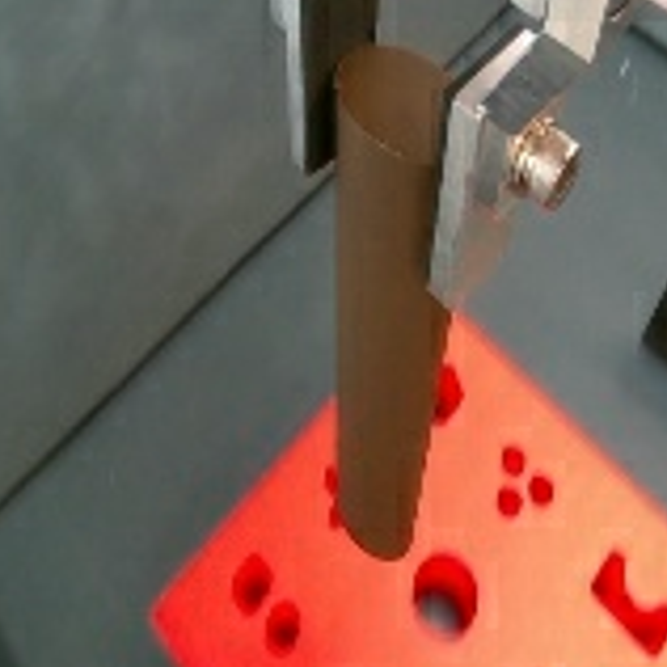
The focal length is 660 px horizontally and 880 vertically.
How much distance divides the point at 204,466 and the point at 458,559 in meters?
0.176

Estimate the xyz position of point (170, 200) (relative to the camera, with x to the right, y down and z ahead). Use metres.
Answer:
(-0.116, -0.071, 0.476)

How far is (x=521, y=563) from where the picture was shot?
36.1cm

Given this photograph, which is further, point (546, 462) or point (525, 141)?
point (546, 462)

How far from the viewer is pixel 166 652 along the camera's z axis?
15.52 inches

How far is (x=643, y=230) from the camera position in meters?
0.523

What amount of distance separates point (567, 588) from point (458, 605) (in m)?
0.068

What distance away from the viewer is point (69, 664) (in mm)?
393

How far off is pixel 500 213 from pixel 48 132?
38.4cm

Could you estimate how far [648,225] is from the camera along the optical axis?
1.722ft

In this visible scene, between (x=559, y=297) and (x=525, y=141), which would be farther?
(x=559, y=297)

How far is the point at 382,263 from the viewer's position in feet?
0.513

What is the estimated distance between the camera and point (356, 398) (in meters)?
0.198

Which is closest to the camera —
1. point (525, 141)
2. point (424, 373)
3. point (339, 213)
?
point (525, 141)

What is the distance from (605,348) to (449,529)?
0.186 m

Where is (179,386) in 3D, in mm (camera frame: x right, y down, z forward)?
(-109, 28, 471)

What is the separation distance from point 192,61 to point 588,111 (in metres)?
0.346

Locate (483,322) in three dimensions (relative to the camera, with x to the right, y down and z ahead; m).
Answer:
(0.111, -0.006, 0.489)

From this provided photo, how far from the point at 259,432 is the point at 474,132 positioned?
0.358m

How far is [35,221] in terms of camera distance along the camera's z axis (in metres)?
0.430

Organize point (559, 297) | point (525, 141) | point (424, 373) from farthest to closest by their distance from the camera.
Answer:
1. point (559, 297)
2. point (424, 373)
3. point (525, 141)

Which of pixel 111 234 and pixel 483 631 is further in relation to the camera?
pixel 111 234

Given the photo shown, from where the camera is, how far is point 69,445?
0.454 metres
